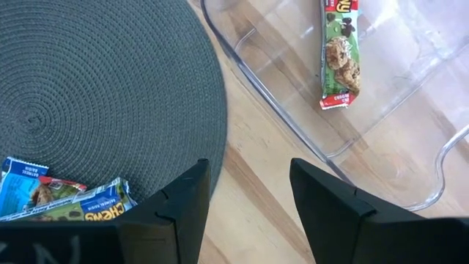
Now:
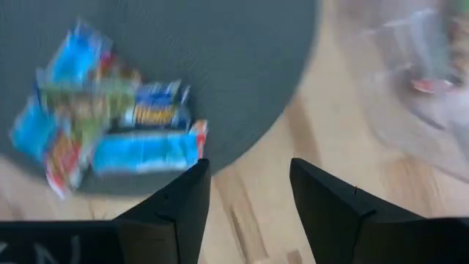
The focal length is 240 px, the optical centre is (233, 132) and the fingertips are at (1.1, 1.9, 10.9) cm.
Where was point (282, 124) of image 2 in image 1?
[226, 178]
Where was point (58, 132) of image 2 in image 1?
out of view
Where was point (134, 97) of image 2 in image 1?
[81, 207]
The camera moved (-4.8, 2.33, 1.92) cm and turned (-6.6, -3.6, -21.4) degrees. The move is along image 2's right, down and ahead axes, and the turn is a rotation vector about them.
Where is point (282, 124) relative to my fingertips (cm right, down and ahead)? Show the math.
Same point in image 1: (226, 178)
Lens distortion: small
With the camera's turn undone = (226, 178) rotated by (6.6, 3.6, 21.4) degrees = (230, 148)
Shift in x = 230 − 282 = -52 px
Pixels from centre = 230 − 233 = -3 px
Depth = (focal length × move right − pixels from centre × move ahead) / shift = (240 × (-4.8) − (-3) × 1.92) / (-52) = (-1152 − (-5.76)) / (-52) = -1146.24 / (-52) = 22.0 cm
Right of the camera = (x − centre x) × depth / focal length = (282 − 233) × 22.0 / 240 = 4.5 cm
Down from the camera = (y − centre y) × depth / focal length = (124 − 132) × 22.0 / 240 = -0.7 cm
Offset = (right, down, depth) − fingertips = (4.5, -0.7, 22.0) − (1.1, 1.9, 10.9) = (3.4, -2.6, 11.1) cm
Between the fingers? no
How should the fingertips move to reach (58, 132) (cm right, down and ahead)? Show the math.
Same point in image 1: out of view, so can't triangulate
Depth by eye ≈ 21.1 cm
Right of the camera ≈ -15.6 cm
Down from the camera ≈ 0.0 cm
Offset = (right, down, depth) − fingertips = (-15.6, 0.0, 21.1) − (1.1, 1.9, 10.9) = (-16.7, -1.9, 10.2) cm
Between the fingers? no
